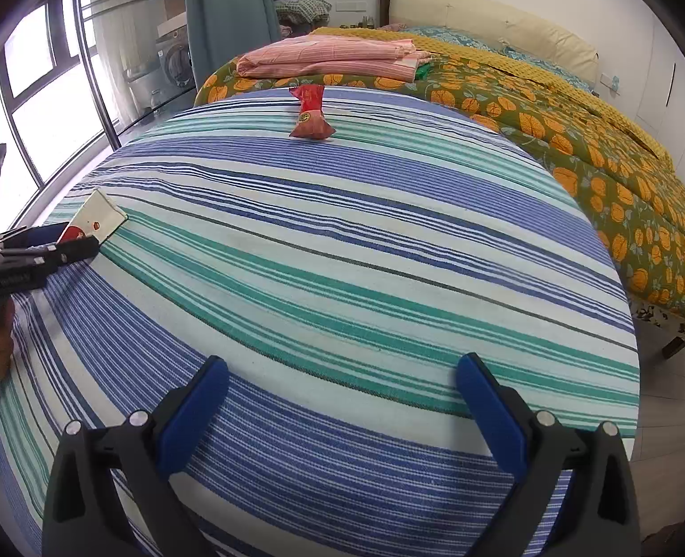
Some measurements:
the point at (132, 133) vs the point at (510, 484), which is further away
The point at (132, 133).
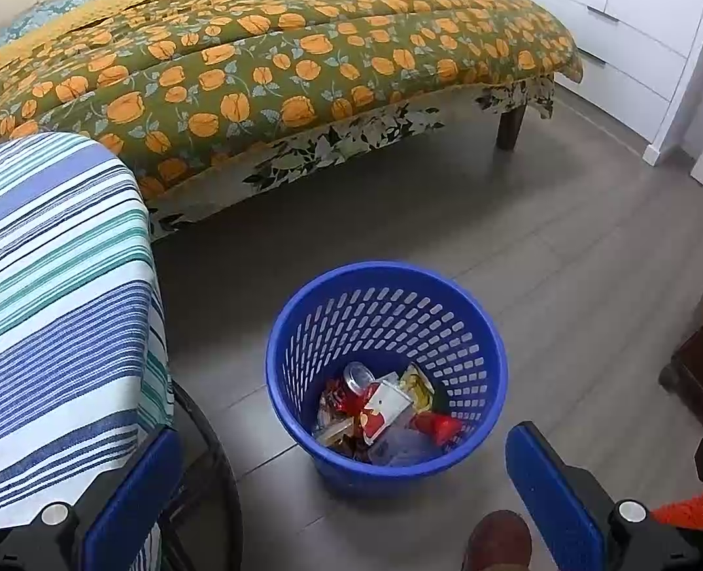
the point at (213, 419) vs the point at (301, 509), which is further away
The point at (213, 419).
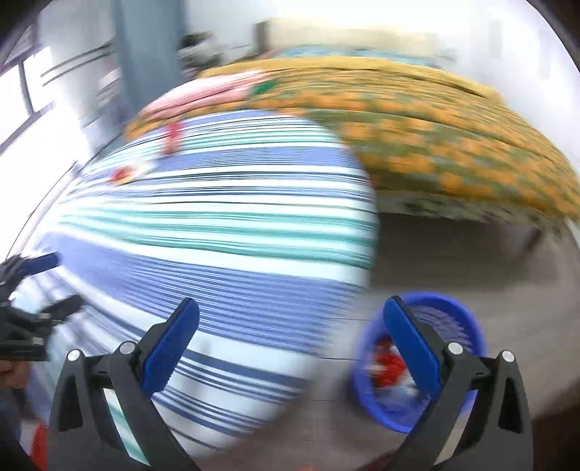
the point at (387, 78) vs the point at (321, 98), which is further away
The point at (387, 78).
